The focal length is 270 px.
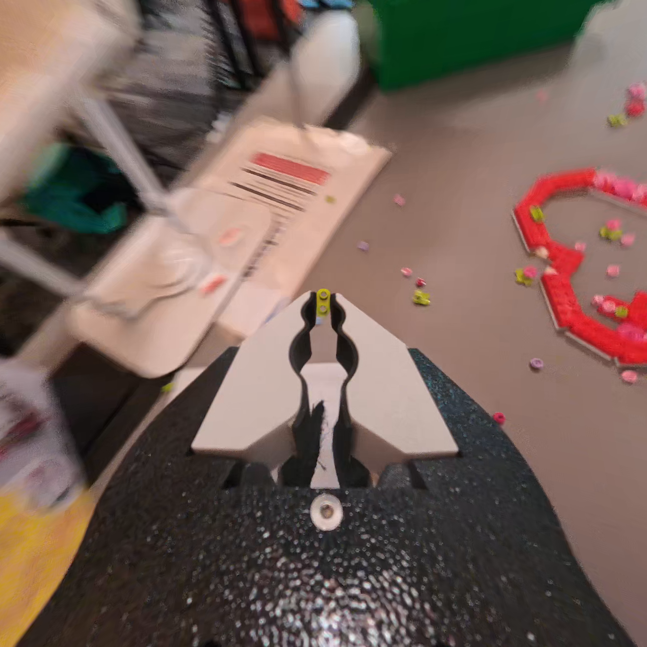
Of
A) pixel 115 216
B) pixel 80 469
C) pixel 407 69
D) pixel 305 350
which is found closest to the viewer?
pixel 305 350

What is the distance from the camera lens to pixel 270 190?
1.117 feet

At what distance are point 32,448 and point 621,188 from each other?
1.826 ft

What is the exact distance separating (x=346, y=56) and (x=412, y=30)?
0.16 m

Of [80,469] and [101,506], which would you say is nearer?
[101,506]

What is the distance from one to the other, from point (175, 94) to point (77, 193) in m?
1.26

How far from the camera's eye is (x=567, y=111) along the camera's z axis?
31.2 centimetres

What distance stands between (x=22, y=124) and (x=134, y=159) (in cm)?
13.6

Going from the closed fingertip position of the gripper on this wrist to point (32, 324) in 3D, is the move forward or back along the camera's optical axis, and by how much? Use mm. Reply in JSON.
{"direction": "forward", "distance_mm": 1249}

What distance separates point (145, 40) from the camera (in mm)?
2699

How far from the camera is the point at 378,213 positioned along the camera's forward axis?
0.30 metres

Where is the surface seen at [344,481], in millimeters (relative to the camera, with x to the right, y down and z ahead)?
(16, 115, 197)

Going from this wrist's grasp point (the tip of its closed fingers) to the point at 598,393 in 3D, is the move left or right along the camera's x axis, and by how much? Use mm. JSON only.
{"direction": "right", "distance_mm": 200}

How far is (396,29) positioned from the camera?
0.32m

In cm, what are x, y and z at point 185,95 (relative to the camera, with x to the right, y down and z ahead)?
(-107.0, -177.0, 211.0)

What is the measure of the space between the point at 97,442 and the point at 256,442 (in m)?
0.27

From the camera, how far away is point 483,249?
0.851ft

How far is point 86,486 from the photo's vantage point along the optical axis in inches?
9.12

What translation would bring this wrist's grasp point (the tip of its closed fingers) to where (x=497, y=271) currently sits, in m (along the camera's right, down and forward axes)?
(0.159, -0.033, 0.096)

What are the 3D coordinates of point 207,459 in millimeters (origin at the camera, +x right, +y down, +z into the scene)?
(-27, 31, 62)

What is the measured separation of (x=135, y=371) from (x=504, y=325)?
0.34 metres

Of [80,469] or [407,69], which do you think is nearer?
[80,469]

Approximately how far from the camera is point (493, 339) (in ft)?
0.74

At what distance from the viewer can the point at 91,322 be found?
298 millimetres

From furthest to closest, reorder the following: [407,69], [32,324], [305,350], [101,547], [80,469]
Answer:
[32,324] → [407,69] → [80,469] → [305,350] → [101,547]

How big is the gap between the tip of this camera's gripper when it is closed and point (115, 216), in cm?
194.6

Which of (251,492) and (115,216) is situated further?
(115,216)
